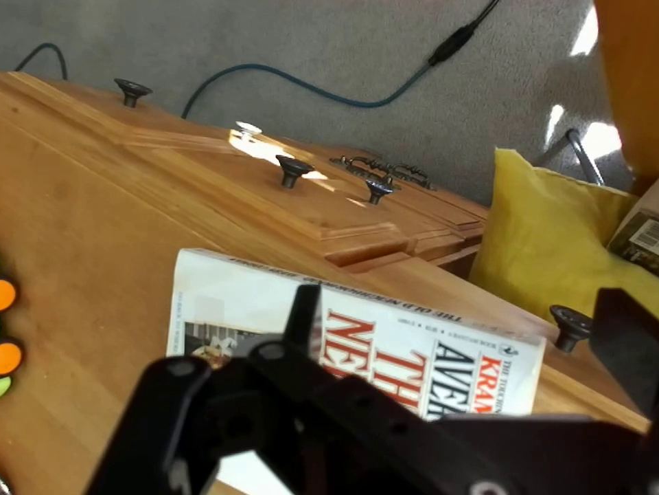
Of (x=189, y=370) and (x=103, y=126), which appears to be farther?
(x=103, y=126)

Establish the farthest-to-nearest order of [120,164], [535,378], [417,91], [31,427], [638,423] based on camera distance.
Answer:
[417,91]
[31,427]
[120,164]
[638,423]
[535,378]

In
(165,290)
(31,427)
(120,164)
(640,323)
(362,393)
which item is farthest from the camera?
(31,427)

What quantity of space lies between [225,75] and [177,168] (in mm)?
997

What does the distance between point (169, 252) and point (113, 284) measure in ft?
0.18

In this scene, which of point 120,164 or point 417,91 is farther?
point 417,91

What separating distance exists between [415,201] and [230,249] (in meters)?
0.41

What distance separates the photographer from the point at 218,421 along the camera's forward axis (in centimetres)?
11.2

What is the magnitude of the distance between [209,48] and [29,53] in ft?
2.52

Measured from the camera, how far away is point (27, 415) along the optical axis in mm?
378

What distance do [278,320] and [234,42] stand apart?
1.15 metres

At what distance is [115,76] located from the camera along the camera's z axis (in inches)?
57.86

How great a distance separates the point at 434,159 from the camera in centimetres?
98.1

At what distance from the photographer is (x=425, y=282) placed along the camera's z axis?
303 mm

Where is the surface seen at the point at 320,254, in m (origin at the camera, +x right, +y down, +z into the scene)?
(-0.005, 0.004, 0.282)

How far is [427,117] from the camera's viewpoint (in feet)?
3.23

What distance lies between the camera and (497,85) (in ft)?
2.99

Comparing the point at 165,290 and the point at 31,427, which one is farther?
the point at 31,427

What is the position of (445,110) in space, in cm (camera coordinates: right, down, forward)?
(22.5, -26.6, 96.6)

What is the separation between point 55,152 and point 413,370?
0.897 feet

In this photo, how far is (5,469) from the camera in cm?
39.9

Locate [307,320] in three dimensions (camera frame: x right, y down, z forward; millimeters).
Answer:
(-6, 19, 132)

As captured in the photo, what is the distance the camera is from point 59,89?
0.43 m
